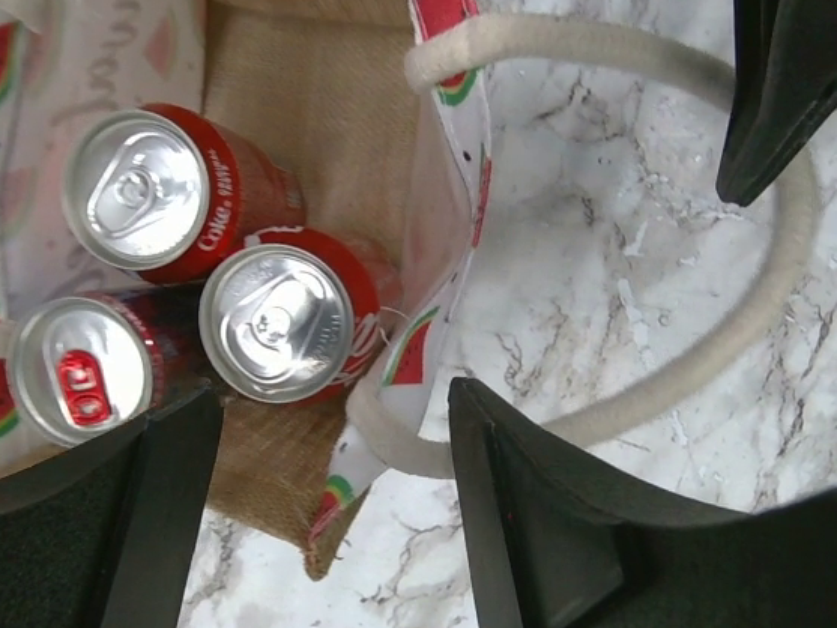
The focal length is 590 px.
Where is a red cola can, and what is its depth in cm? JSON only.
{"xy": [167, 190], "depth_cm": 19.9}
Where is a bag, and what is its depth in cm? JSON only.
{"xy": [307, 32], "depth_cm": 29.3}
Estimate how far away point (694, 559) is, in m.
0.047
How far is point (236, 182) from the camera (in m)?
0.208
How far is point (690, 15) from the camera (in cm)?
26.9
